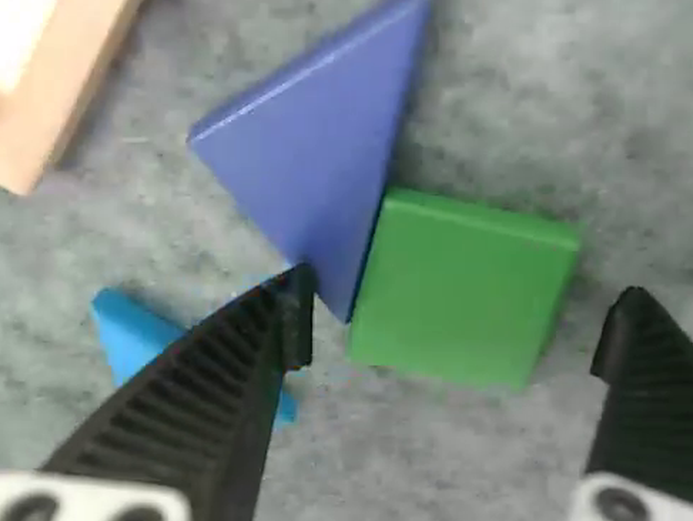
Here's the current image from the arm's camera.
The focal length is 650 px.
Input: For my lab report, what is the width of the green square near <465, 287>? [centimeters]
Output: ~3.4 cm
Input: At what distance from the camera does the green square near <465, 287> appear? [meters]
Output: ~0.111 m
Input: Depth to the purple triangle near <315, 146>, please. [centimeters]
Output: ~10.3 cm
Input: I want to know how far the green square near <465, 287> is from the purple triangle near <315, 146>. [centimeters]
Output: ~3.5 cm
